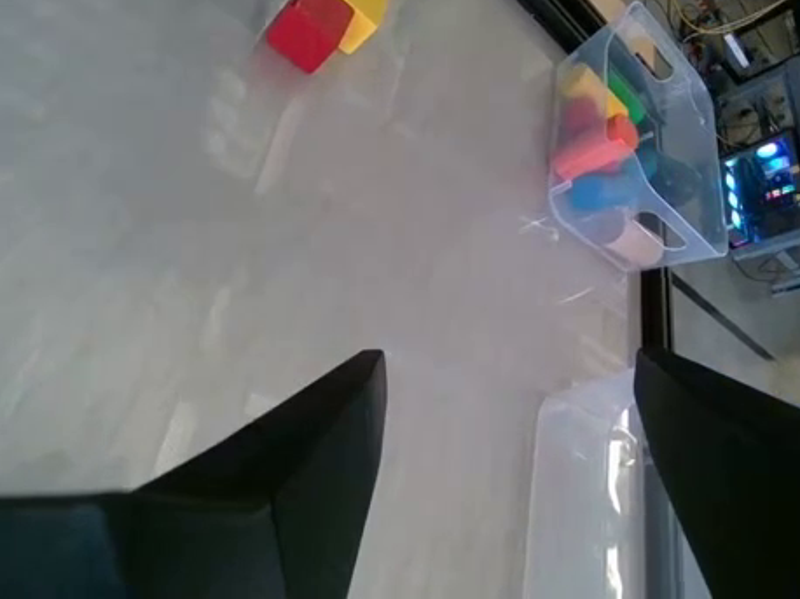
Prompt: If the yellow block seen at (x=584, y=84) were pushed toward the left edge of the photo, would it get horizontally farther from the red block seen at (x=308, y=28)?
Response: no

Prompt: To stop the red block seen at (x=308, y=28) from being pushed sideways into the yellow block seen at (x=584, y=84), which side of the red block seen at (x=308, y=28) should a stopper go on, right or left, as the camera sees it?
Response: right

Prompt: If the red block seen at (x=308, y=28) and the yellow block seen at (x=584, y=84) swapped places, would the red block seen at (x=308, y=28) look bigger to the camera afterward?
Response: no

